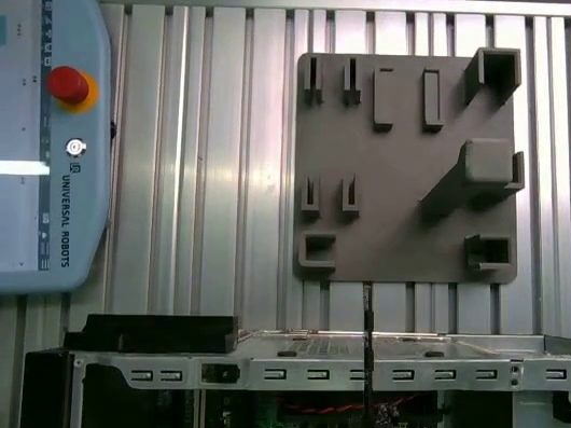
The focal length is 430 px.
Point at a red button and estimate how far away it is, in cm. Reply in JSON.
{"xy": [68, 85], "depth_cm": 34.8}
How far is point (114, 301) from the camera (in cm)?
38.8
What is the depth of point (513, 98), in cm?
41.2
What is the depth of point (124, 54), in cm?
40.6
